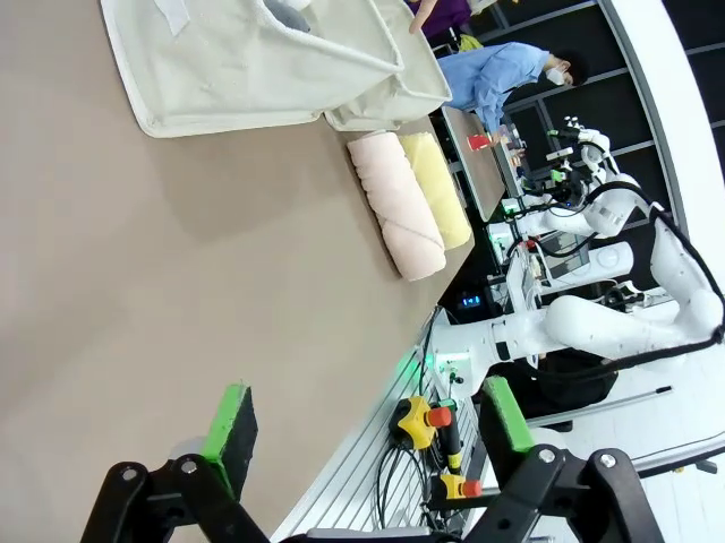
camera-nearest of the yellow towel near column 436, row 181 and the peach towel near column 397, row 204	the peach towel
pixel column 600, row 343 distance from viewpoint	76.3 cm
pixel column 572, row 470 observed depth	8.9 cm
